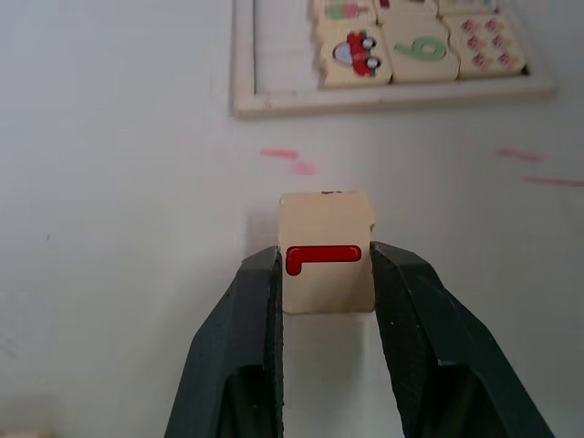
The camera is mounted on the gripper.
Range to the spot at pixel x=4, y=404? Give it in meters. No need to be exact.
0.10

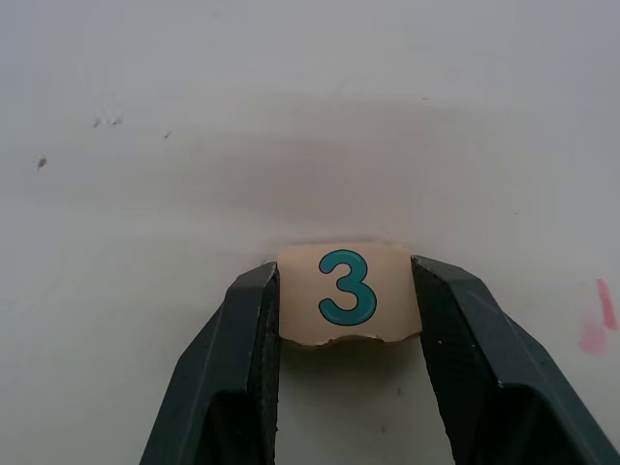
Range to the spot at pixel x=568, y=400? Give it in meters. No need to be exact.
0.06

